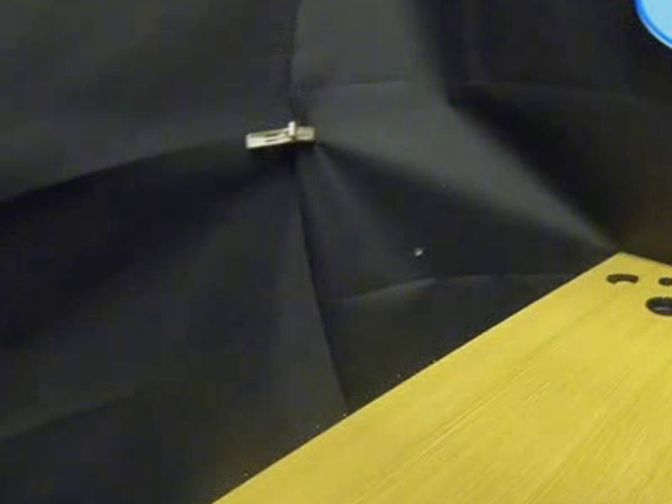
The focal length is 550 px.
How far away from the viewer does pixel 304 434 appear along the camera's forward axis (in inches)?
34.21

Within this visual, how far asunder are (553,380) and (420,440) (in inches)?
6.11

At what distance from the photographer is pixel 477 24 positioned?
70.4cm

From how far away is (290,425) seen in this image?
33.74 inches

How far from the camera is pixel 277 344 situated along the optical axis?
829mm

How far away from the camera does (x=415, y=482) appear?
0.374 meters

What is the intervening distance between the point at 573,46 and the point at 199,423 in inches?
30.51

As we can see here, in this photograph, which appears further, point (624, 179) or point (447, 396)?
point (624, 179)

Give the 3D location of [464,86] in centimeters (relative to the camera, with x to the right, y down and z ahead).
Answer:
(16.2, -27.7, 76.0)

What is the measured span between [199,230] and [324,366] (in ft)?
1.061

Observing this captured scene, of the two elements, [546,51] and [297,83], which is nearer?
[546,51]

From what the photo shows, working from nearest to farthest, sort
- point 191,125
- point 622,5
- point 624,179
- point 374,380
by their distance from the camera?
point 622,5 < point 624,179 < point 191,125 < point 374,380

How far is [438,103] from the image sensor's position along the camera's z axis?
0.777 metres

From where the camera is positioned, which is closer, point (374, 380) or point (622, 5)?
point (622, 5)

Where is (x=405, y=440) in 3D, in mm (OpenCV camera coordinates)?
(50, 176, 427)

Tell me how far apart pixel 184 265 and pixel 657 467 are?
2.096ft

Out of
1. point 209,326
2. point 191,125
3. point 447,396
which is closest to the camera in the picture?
point 447,396

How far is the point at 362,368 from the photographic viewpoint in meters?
0.880

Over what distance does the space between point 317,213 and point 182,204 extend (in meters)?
0.208

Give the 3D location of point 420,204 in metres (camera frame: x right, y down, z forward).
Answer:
(0.123, -0.078, 0.807)

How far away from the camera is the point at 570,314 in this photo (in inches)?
23.39

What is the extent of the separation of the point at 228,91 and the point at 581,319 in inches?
23.01

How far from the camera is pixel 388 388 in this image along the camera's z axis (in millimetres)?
886
